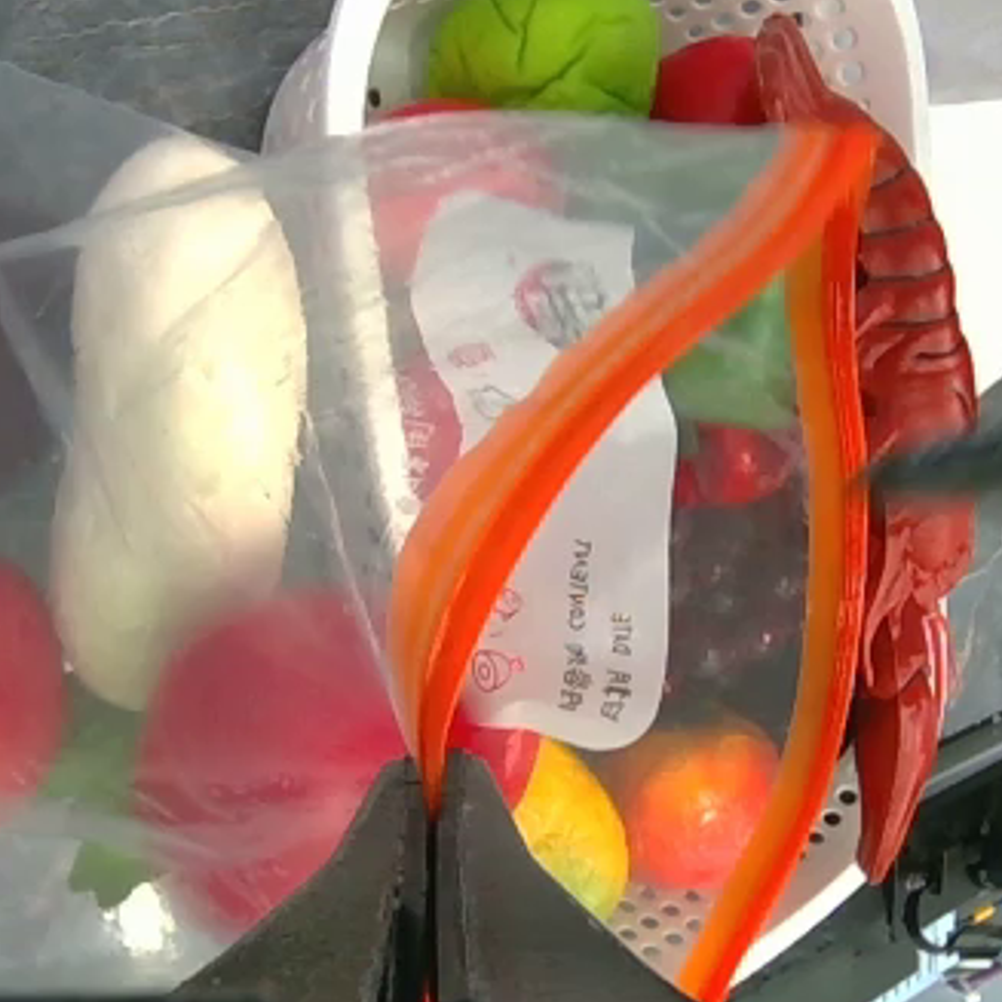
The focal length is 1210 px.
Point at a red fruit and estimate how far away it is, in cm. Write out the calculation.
Pixel: (706, 81)
Edge pixels: (658, 76), (750, 81)
Size in pixels = sqrt((750 - 658)^2 + (81 - 76)^2) = 92 px
Physical size ≈ 2.8 cm
Distance = focal length * physical size / size in pixels = 1210 * 2.8 / 92 = 36.8 cm
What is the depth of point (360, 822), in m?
0.12
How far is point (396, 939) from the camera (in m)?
0.09
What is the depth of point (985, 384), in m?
0.60
